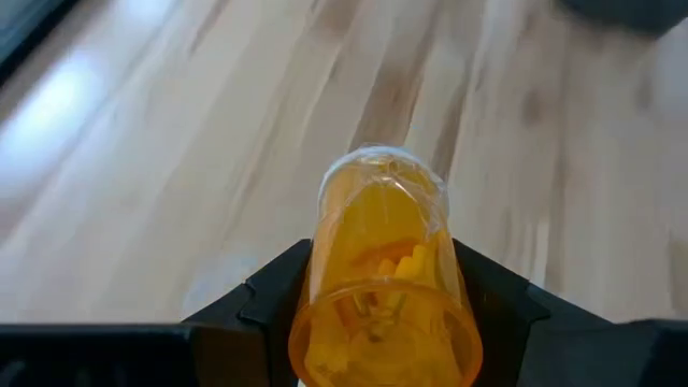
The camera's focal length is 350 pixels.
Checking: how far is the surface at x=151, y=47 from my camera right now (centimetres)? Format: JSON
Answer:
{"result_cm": 34.5}
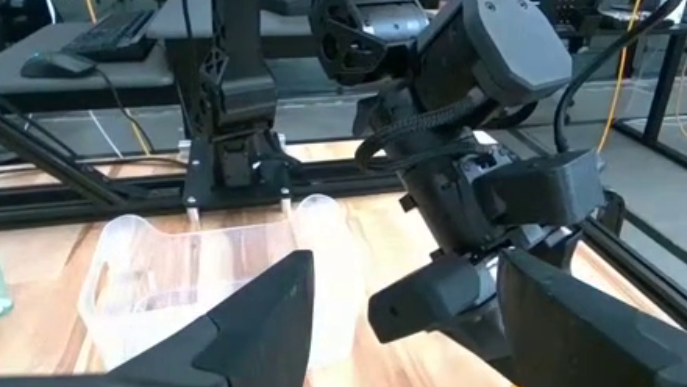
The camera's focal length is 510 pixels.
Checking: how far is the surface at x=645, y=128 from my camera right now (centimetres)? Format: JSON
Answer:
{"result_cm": 304.5}
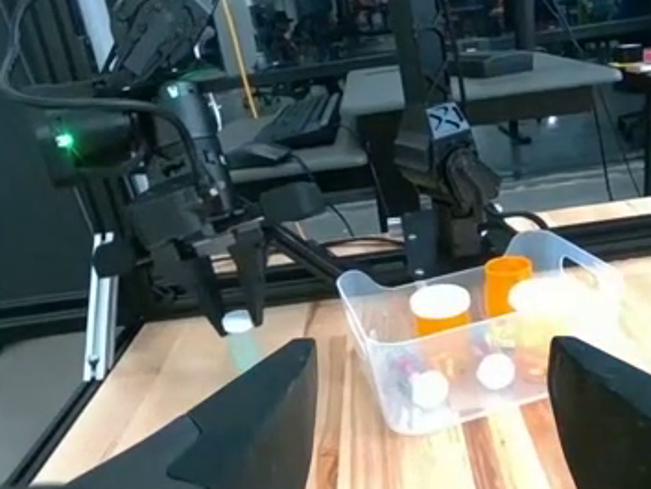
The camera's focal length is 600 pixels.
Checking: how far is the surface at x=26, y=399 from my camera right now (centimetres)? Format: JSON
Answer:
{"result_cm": 57.7}
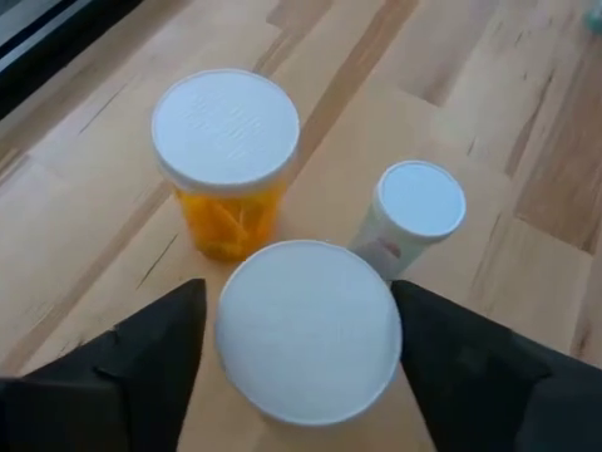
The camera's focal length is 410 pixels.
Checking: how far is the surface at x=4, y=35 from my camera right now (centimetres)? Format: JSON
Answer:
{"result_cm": 20.7}
